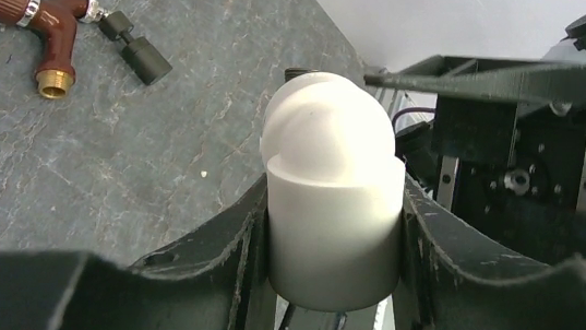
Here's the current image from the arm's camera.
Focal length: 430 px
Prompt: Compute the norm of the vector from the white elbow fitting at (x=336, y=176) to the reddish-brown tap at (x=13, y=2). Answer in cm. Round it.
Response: 34 cm

